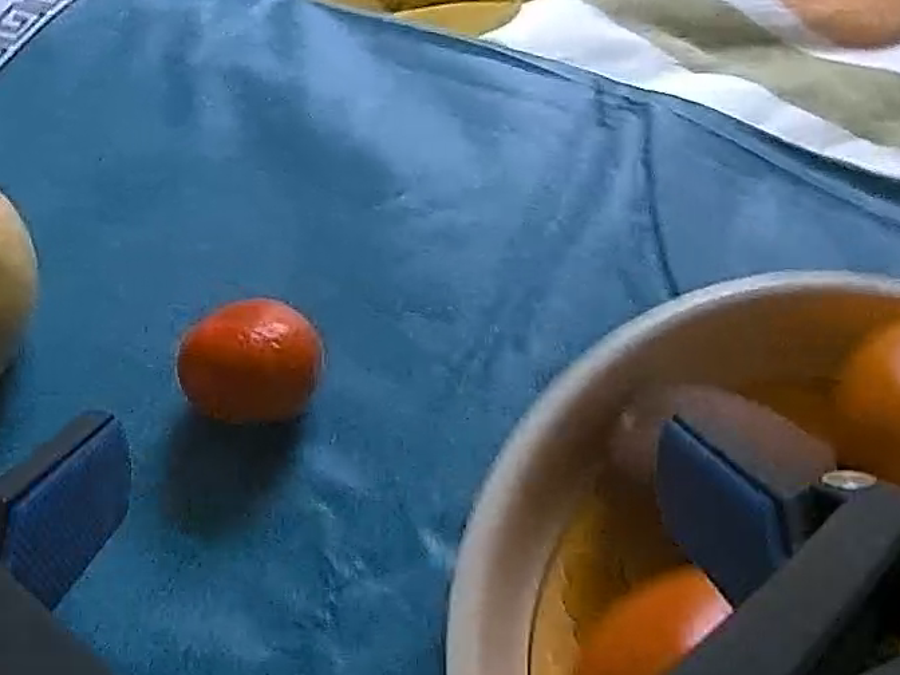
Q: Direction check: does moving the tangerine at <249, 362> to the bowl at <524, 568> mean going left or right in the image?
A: Right
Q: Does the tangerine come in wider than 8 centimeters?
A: No
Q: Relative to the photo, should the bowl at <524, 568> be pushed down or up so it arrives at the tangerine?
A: Up
